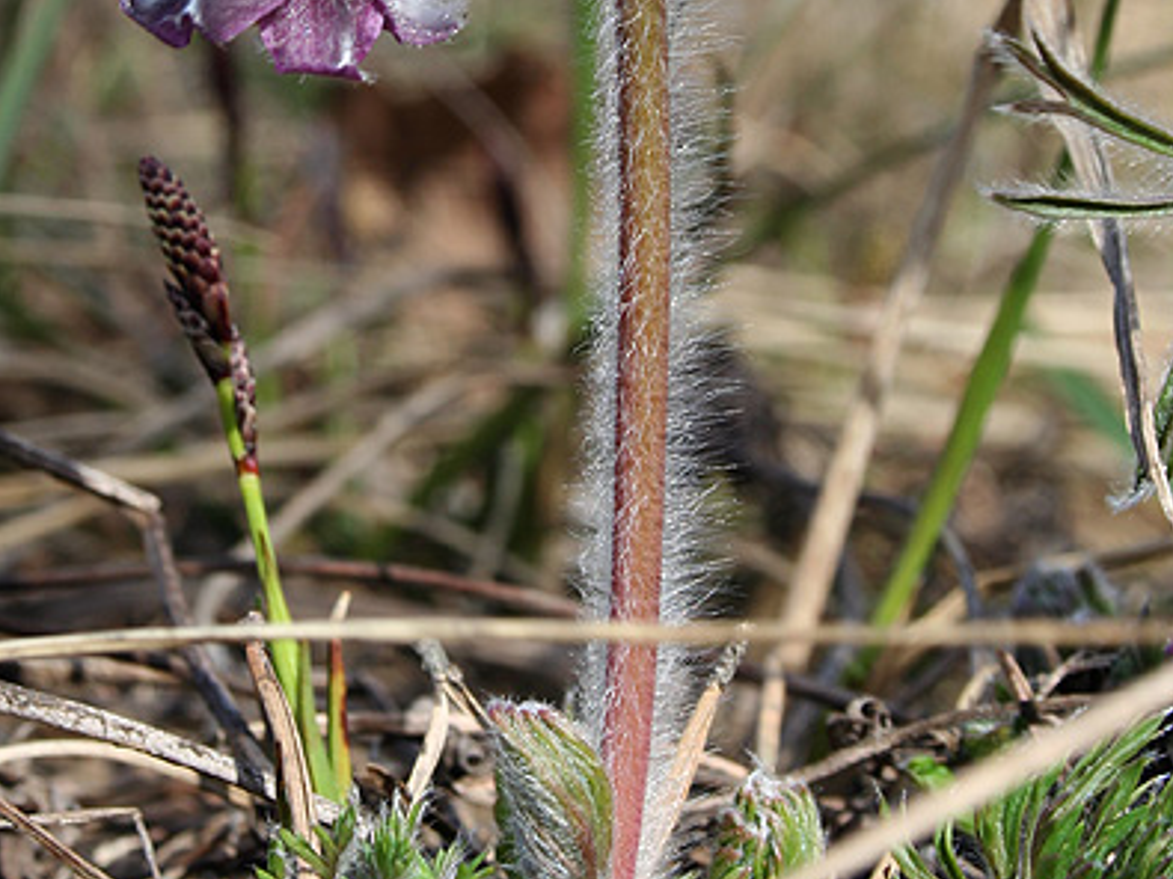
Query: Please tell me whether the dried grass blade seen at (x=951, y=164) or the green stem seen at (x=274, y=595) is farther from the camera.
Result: dried grass blade
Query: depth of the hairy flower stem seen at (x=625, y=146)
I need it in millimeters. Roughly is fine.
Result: 196
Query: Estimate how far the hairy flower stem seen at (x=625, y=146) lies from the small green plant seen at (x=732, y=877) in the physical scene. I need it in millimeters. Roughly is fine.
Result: 53
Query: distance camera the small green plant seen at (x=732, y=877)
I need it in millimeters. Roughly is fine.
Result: 193
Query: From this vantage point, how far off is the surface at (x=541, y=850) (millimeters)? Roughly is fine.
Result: 191
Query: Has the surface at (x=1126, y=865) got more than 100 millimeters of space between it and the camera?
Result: Yes.
